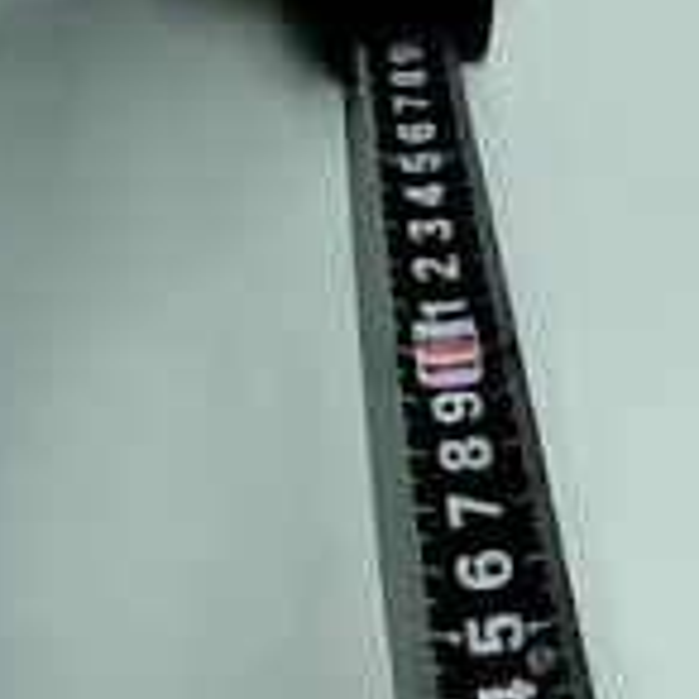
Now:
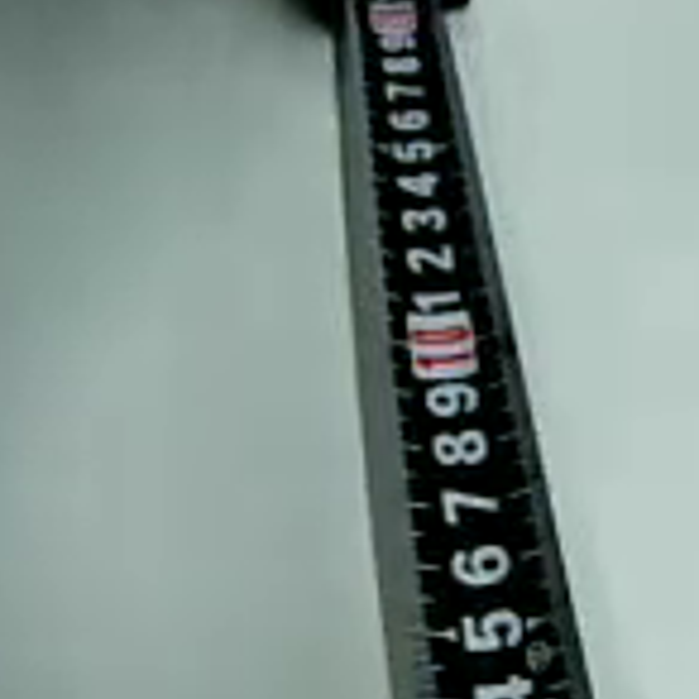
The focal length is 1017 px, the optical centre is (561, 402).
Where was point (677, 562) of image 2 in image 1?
[695, 628]
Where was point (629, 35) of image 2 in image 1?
[642, 75]
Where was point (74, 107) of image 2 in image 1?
[75, 147]
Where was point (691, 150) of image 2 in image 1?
out of view
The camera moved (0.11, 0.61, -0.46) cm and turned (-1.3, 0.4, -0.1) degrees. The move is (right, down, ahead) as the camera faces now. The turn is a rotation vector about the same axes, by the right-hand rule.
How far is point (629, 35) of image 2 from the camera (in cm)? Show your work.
Same point in image 1: (642, 75)
Lens distortion: too large to triangulate
Depth ≈ 22.7 cm
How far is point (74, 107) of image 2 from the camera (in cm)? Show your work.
Same point in image 1: (75, 147)
Lens distortion: too large to triangulate
Depth ≈ 22.3 cm
